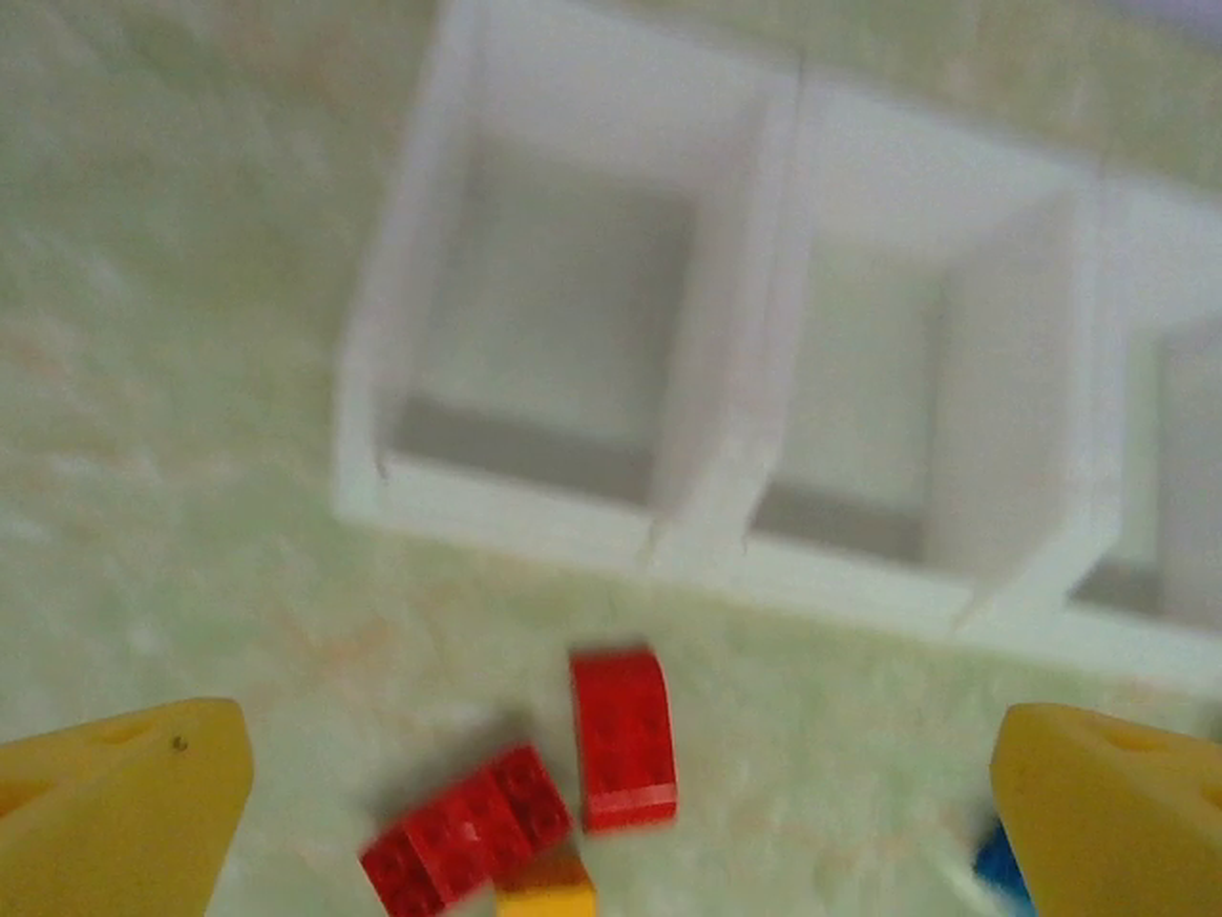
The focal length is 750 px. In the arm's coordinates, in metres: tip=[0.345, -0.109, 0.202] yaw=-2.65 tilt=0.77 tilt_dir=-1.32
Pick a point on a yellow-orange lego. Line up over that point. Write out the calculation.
Yellow-orange lego: pixel (554, 887)
Going straight down, the gripper lands at: (503, 653)
Offset right in the picture ≈ 0.017 m
Offset up in the picture ≈ -0.072 m
Picture right, in the arm's axes = (cos(yaw), sin(yaw)) = (cos(-2.65), sin(-2.65)) = (-0.882, -0.472)
Picture up, in the arm's axes = (-sin(yaw), cos(yaw)) = (0.472, -0.882)
Move = offset right × picture right + offset up × picture up = 0.017 × (-0.882, -0.472) + (-0.072) × (0.472, -0.882) = (-0.049, 0.055) m
New position = tip + move = (0.345, -0.109) + (-0.049, 0.055) = (0.296, -0.054) m
Length of the move = √((-0.049)² + 0.055²) = 0.074 m
Lined up before the move (within 0.02 m)? 0.074 ≥ 0.02, so no
